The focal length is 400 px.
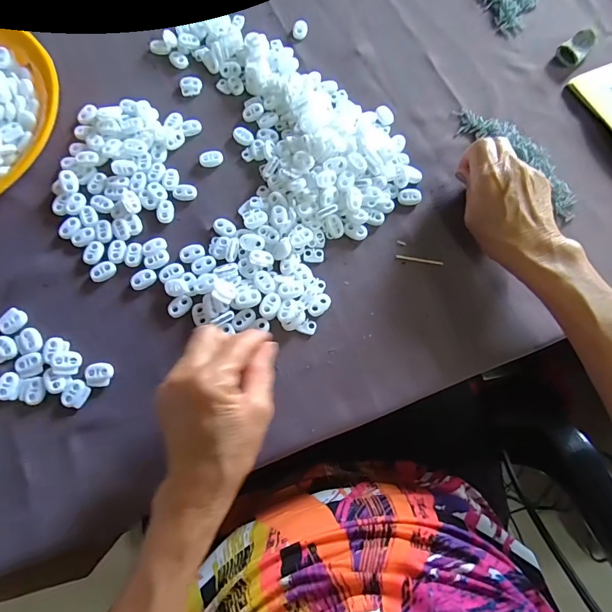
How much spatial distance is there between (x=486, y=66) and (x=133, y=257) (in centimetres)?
42.8

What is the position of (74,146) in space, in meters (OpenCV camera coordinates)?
(-0.229, -0.157, 0.396)

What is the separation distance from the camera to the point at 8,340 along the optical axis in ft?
1.114

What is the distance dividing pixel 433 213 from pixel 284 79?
0.676ft

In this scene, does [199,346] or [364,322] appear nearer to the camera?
[199,346]

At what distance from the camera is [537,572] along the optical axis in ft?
1.042

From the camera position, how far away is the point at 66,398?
1.065 ft

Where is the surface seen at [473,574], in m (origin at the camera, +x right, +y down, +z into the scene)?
(0.108, 0.174, 0.259)

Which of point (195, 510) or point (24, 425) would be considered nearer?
point (195, 510)

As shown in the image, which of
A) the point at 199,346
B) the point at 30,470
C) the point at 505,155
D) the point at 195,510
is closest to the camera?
the point at 195,510

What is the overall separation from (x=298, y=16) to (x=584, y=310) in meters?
0.425

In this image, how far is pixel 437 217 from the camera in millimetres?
383

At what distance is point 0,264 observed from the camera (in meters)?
0.361

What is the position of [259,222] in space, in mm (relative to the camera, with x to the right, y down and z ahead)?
(-43, -77, 370)

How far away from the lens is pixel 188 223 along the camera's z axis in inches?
14.85

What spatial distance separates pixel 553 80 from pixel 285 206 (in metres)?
0.336

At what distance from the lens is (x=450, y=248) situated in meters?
0.374

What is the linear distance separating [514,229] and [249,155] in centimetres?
25.2

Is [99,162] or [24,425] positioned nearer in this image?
[24,425]

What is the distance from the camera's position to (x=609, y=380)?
29.8cm

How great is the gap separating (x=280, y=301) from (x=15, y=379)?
226 millimetres

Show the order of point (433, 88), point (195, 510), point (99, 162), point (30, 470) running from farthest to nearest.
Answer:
point (433, 88) → point (99, 162) → point (30, 470) → point (195, 510)

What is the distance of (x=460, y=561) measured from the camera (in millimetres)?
263
